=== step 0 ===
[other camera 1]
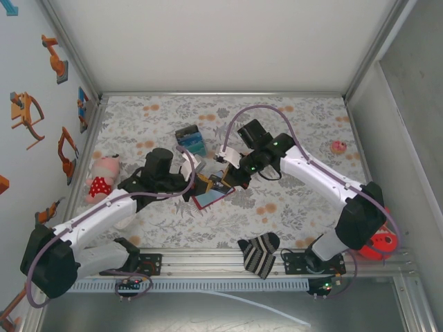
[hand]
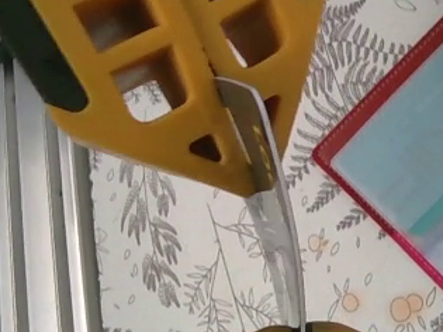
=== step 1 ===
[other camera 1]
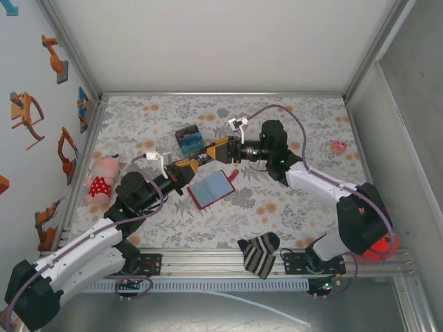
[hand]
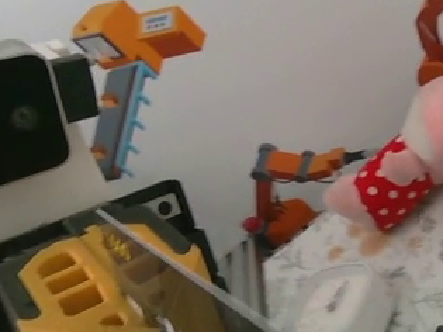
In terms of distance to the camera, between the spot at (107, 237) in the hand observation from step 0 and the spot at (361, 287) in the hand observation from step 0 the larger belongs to the spot at (107, 237) in the hand observation from step 0.
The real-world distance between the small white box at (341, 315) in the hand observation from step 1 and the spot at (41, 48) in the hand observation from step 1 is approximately 13.8 inches.
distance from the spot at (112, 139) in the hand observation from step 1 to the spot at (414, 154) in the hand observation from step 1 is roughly 14.8 inches
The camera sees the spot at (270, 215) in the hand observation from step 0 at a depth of 4.1 inches.
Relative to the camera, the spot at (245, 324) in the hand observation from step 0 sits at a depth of 11.2 inches.
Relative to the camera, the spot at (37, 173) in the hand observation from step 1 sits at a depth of 7.8 inches.
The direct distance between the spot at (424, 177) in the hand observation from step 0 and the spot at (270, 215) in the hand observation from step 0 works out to 6.8 inches.
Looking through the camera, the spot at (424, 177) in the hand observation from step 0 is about 10.0 inches away.
